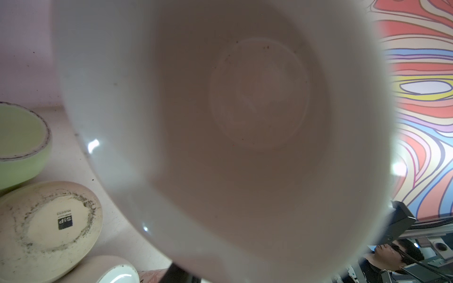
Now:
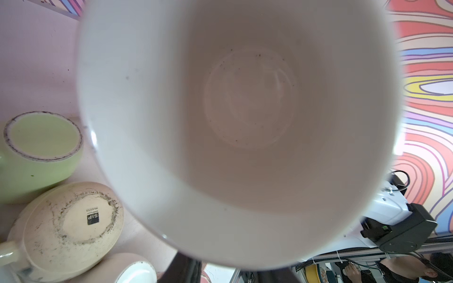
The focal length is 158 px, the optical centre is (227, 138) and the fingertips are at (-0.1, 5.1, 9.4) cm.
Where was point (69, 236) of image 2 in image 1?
[36, 244]
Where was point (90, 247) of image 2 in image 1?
[63, 254]
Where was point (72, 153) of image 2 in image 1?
[37, 150]
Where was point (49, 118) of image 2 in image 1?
[8, 110]
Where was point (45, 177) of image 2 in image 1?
[6, 178]
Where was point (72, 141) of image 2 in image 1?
[36, 136]
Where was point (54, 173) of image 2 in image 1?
[16, 173]
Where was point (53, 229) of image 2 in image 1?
[15, 237]
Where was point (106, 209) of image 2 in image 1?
[81, 211]
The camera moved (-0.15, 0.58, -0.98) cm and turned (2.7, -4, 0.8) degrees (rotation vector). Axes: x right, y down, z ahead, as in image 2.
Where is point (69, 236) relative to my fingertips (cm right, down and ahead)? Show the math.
Match in image 1: (36, 244)
Lens distortion: small
Corrected for the turn = (36, 244) rotated by (-2.7, 4, -0.8) degrees = (57, 249)
Disparity in y = 249 − 236 = 13 px
Pixels from centre = 249 − 138 = 111 px
Depth = (focal length × move down − pixels from centre × move ahead) / disparity = (158 × 0.58 − 111 × (-0.98)) / 13 = (91.64 − (-108.78)) / 13 = 200.42 / 13 = 15.4 cm
Right of the camera ≈ -15.4 cm
Down from the camera ≈ 8.9 cm
Offset = (right, down, depth) − fingertips = (-15.4, 8.9, 15.4) − (-0.1, 5.1, 9.4) = (-15.3, 3.8, 6.0) cm
Would the fingertips close on that exact spot? no
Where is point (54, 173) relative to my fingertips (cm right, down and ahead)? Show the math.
Match in image 1: (16, 173)
Lens distortion: small
Corrected for the turn = (16, 173) rotated by (-2.7, 4, -0.8) degrees = (43, 180)
Disparity in x = 43 − 54 = -11 px
Pixels from centre = 43 − 227 = -184 px
Depth = (focal length × move right − pixels from centre × move ahead) / disparity = (158 × (-0.15) − (-184) × (-0.98)) / (-11) = (-23.7 − 180.32) / (-11) = -204.02 / (-11) = 18.5 cm
Right of the camera ≈ -20.3 cm
Down from the camera ≈ 3.8 cm
Offset = (right, down, depth) − fingertips = (-20.3, 3.8, 18.5) − (-0.1, 5.1, 9.4) = (-20.2, -1.3, 9.1) cm
Would the fingertips close on that exact spot? no
